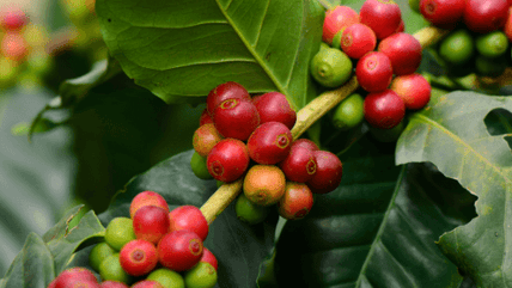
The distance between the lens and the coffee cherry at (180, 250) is 19cm.
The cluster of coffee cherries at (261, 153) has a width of 4cm.
